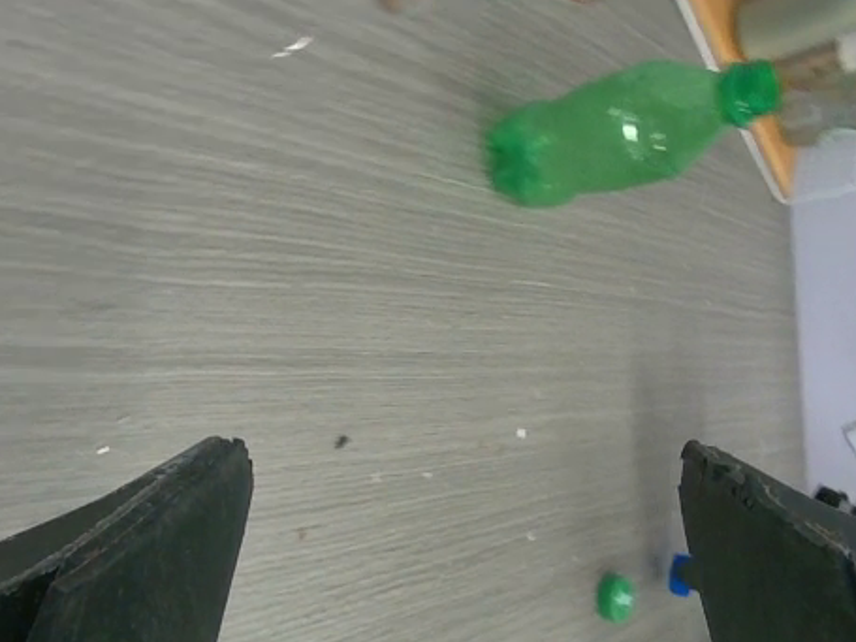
1. To get the bottle near (631, 128) farther from the gripper, should someone slide it left or right in the camera image?
right
2. Which direction, left or right, would a camera pan that heads away from the bottle near (631, 128)?
left
